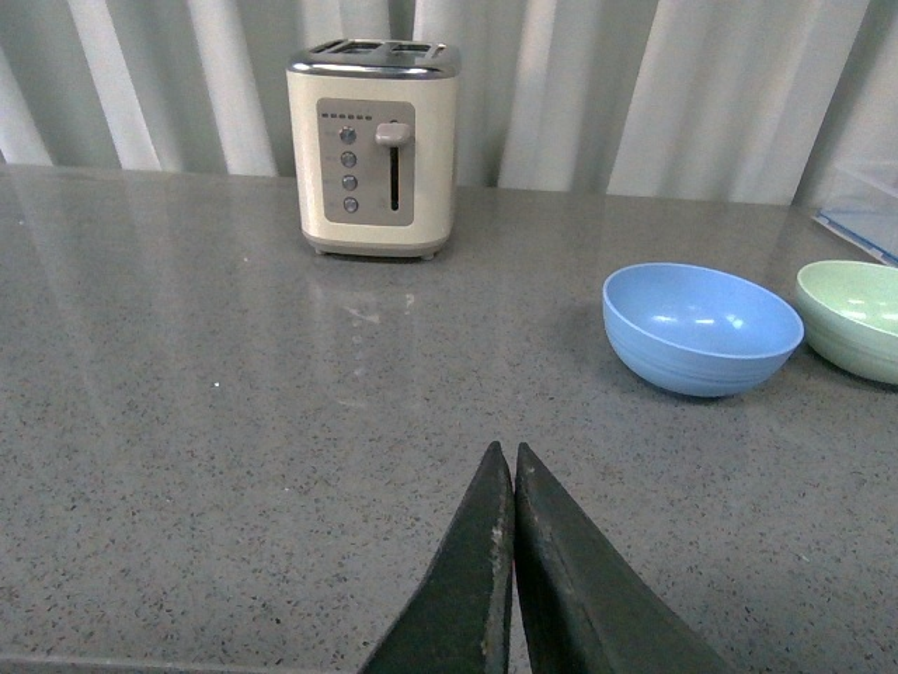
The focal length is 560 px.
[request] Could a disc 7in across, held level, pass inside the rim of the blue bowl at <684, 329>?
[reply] No
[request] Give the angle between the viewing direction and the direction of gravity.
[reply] 58°
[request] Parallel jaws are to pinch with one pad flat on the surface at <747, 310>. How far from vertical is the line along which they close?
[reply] 71°
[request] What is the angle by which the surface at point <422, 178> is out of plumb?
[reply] 3°
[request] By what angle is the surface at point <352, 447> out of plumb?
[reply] 90°
